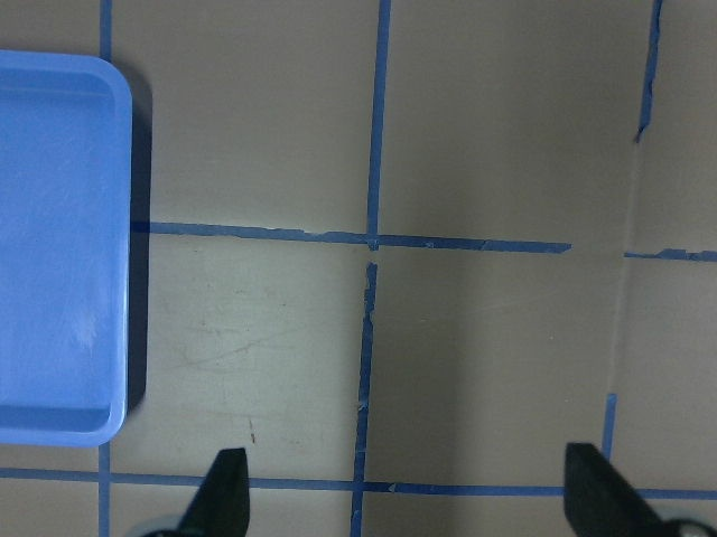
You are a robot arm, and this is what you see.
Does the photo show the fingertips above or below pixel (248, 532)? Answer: above
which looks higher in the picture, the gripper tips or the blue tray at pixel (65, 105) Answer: the blue tray at pixel (65, 105)
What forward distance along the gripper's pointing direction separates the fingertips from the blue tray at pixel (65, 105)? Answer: around 0.307 m
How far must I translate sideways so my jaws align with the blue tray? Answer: left by 0.271 m
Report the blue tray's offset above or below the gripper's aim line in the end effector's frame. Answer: up by 0.167 m
